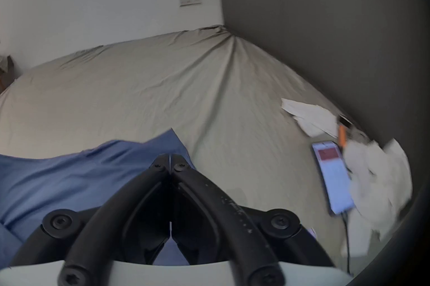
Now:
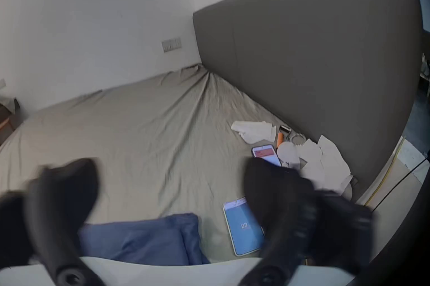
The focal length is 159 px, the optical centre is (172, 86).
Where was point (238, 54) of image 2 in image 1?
[287, 11]
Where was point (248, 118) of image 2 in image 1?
[298, 97]
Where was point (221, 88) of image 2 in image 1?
[252, 53]
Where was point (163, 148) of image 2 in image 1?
[177, 127]
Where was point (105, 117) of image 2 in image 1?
[99, 75]
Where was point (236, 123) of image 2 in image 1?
[287, 103]
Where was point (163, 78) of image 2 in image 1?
[177, 36]
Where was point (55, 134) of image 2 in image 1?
[38, 94]
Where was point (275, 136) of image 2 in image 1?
[336, 129]
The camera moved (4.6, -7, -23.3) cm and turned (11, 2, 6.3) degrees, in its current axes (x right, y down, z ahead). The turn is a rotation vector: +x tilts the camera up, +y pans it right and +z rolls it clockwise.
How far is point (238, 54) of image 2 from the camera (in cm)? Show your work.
Match in image 1: (287, 11)
Lens distortion: too large to triangulate
Depth ≈ 73.9 cm
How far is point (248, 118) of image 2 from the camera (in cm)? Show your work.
Match in image 1: (298, 97)
Lens distortion: too large to triangulate
Depth ≈ 61.6 cm
